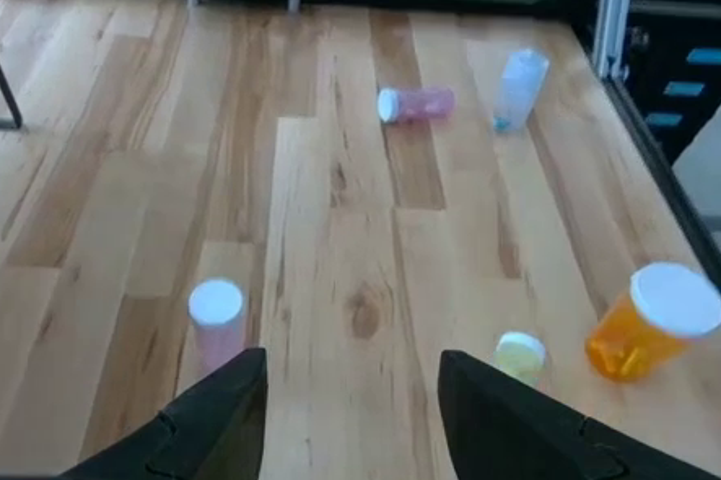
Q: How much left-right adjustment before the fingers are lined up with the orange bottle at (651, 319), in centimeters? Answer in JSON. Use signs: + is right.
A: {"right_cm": 16.3}
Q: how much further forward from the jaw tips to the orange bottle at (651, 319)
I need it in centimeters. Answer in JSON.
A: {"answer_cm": 15.2}
